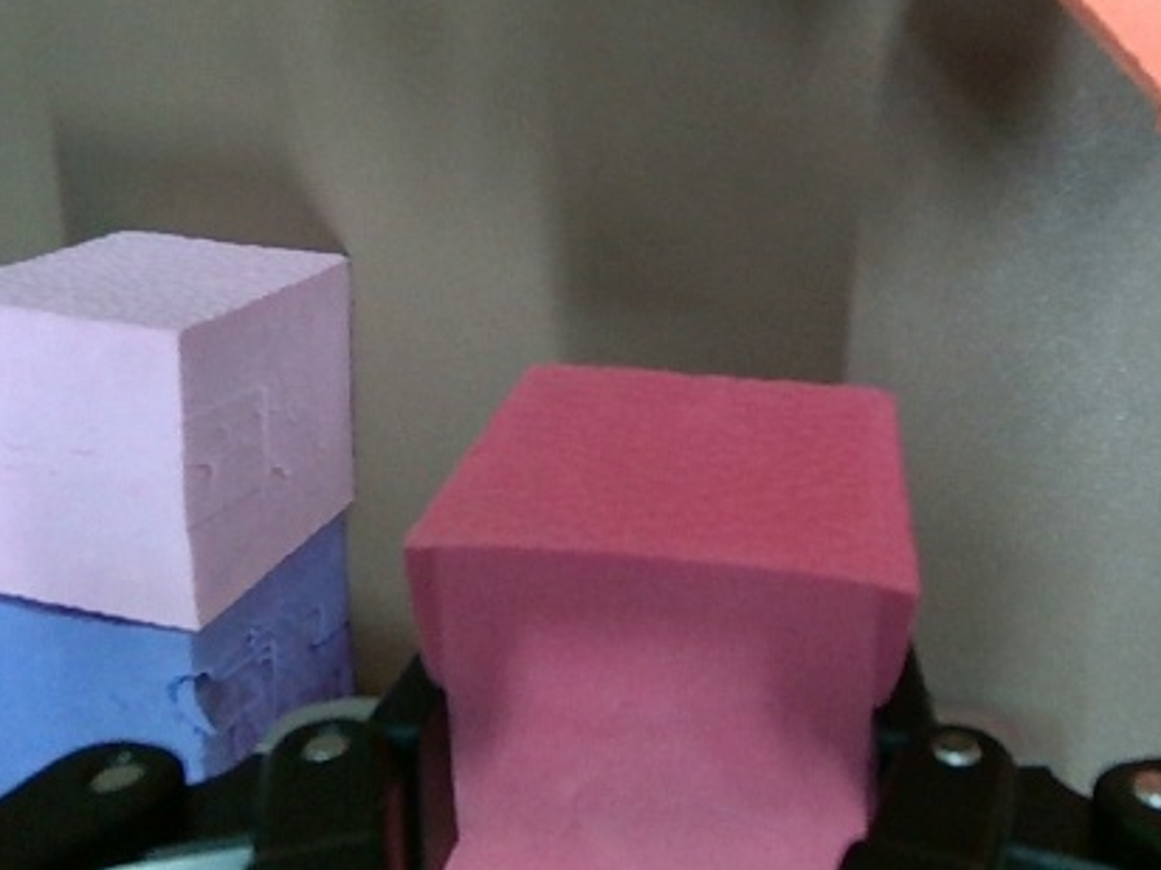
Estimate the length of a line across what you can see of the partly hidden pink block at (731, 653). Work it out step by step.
Real span ≈ 5.5 cm
Opposite edges: (426, 653), (903, 653)
Apparent span = 903 − 426 = 477 px
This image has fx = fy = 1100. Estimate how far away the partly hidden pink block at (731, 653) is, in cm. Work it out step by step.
Depth = focal length × real span ÷ apparent span = 1100 × 5.5 ÷ 477 = 12.7 cm
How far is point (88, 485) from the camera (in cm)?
20.7
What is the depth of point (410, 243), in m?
0.246
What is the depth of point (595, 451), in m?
0.144
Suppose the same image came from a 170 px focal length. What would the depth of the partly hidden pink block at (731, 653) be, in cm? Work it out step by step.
Depth = focal length × real span ÷ apparent span = 170 × 5.5 ÷ 477 = 2.0 cm
